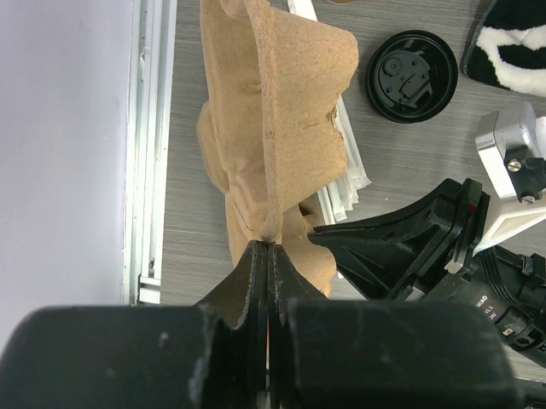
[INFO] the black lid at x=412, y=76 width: 9.1 centimetres
